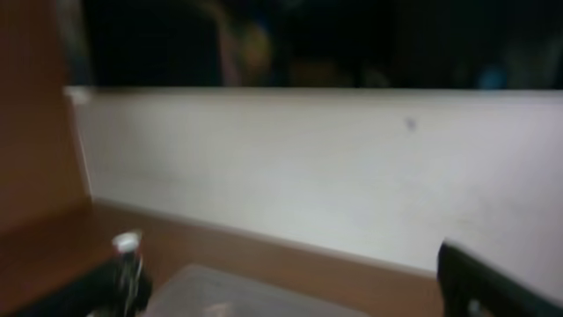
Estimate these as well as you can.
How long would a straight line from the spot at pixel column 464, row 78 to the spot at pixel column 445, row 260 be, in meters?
0.499

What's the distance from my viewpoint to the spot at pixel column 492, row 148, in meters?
0.537

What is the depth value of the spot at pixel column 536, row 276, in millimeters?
566

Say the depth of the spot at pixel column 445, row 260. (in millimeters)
88

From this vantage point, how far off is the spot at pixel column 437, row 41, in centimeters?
47.8

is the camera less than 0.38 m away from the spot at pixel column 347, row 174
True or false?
False

